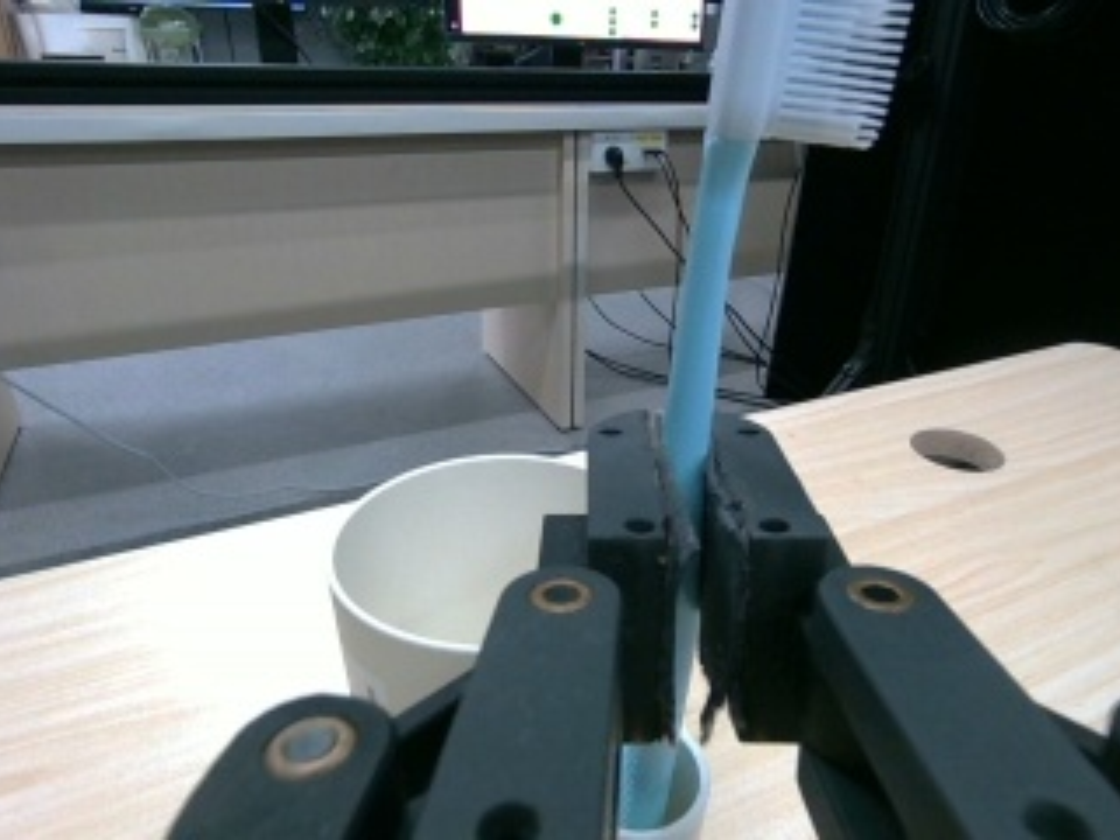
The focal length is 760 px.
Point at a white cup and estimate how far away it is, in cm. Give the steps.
Location: (439, 533)
Edge pixels: (347, 676), (508, 455)
Size in the image = √((508 − 347)² + (676 − 455)²) = 273 px
Real size ≈ 6.7 cm
Distance = focal length × real size / size in the image = 760 × 6.7 / 273 = 18.7 cm
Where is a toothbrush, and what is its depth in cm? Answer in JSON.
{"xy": [806, 61], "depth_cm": 8.8}
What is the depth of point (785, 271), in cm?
147.8
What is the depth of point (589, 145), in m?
1.521
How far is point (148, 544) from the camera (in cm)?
141.7
